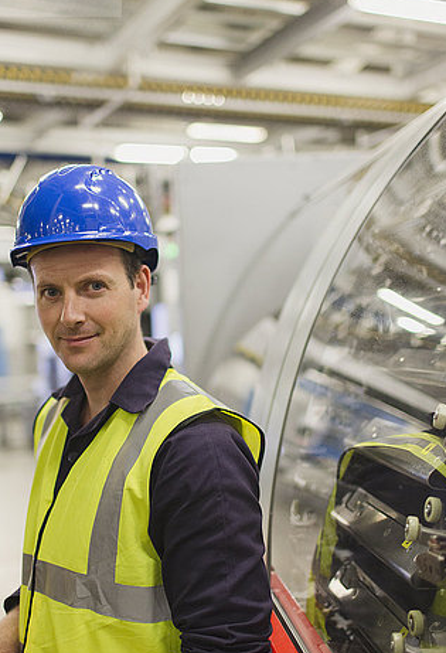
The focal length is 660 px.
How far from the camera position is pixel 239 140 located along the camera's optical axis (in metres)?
7.33

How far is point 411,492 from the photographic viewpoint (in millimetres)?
1101

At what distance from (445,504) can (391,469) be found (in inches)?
6.5

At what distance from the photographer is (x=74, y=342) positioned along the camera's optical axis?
1.10m

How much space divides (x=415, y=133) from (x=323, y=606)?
996 mm

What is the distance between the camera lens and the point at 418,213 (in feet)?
4.56

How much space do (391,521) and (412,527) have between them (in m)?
0.11

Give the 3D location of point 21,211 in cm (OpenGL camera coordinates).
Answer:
(-36, 20, -115)

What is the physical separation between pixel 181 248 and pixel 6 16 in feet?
6.73

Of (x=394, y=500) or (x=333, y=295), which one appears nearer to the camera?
(x=394, y=500)

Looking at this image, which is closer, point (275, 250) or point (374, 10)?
point (275, 250)

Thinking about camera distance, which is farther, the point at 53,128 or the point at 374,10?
the point at 53,128

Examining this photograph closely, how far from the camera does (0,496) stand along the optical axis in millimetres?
5549

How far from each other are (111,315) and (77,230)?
15 centimetres

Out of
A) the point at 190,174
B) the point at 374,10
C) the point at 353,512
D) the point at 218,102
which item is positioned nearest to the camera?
the point at 353,512

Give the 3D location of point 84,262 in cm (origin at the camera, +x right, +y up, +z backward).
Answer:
(-23, 11, -110)

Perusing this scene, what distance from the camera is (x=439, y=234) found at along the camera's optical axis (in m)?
1.30

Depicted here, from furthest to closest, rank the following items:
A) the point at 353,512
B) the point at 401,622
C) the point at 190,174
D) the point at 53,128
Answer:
the point at 53,128
the point at 190,174
the point at 353,512
the point at 401,622

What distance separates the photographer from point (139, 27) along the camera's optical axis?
475 centimetres

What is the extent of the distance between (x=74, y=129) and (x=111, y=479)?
6705 millimetres

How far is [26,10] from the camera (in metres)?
3.81

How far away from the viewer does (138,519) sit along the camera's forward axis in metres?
0.97

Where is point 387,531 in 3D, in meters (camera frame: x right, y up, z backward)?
(0.28, -0.36, -1.14)
